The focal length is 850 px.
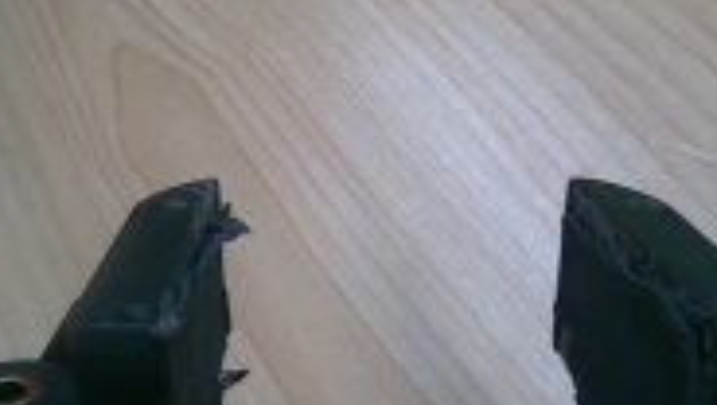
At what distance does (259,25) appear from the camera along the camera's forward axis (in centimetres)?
19.8

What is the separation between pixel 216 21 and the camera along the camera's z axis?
20.0 centimetres

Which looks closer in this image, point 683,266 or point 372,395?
point 683,266

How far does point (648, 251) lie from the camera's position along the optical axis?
8.3 centimetres

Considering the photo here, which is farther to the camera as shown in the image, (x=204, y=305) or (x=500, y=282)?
(x=500, y=282)

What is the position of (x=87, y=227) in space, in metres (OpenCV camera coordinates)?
(-0.058, 0.005, 0.180)

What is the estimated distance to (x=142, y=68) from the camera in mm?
198

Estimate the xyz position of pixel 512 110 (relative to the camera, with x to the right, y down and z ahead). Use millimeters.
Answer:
(31, -19, 176)

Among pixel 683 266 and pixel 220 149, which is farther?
pixel 220 149

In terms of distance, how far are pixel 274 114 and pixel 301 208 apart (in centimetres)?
2.5

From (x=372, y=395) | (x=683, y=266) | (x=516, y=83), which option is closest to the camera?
(x=683, y=266)

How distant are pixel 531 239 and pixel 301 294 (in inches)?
1.78

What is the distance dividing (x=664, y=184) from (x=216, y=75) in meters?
0.099

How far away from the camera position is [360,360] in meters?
0.157

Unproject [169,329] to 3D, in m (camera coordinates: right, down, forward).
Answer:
(-0.016, 0.011, 0.071)

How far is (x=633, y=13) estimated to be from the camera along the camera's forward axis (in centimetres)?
18.2

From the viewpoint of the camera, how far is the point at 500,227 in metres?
0.164

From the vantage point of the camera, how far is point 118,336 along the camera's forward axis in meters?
0.070

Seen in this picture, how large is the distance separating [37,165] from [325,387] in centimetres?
8.6

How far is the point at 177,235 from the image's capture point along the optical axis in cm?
8.6

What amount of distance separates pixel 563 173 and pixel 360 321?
4.9cm

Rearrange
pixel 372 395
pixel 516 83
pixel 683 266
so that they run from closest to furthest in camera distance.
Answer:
pixel 683 266
pixel 372 395
pixel 516 83

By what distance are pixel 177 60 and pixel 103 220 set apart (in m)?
0.043
